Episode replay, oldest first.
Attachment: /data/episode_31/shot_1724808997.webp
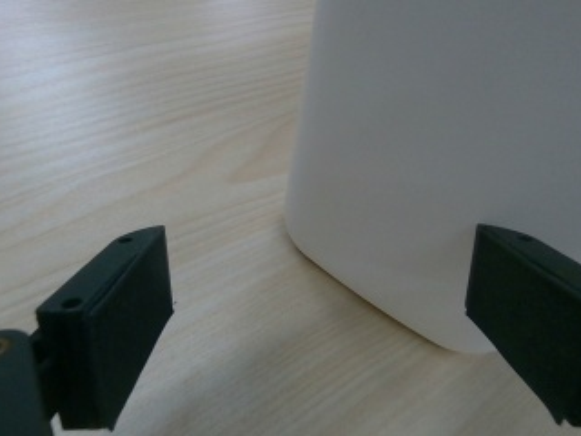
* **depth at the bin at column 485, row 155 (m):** 0.088
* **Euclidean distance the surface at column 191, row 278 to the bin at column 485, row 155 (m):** 0.112
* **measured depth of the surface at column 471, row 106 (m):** 0.084
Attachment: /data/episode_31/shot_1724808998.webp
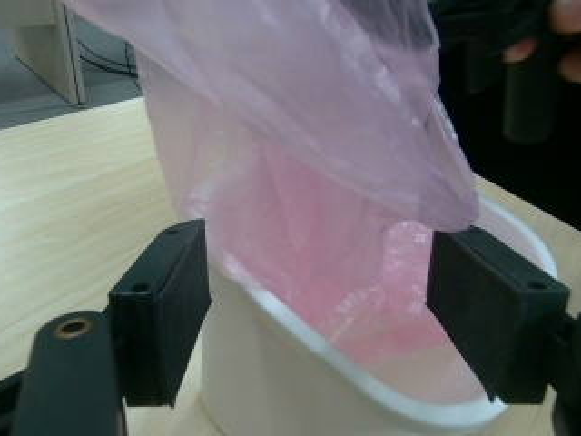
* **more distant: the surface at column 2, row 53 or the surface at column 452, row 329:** surface at column 2, row 53
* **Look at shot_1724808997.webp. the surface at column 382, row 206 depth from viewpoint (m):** 0.113
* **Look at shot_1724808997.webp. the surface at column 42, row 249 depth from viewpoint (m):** 0.149
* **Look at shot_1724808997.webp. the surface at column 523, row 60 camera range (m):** 0.075
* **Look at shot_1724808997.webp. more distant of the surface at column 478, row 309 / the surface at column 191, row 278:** surface at column 191, row 278
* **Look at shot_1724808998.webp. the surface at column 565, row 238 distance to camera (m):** 0.461
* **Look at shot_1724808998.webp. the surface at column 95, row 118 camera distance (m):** 0.448
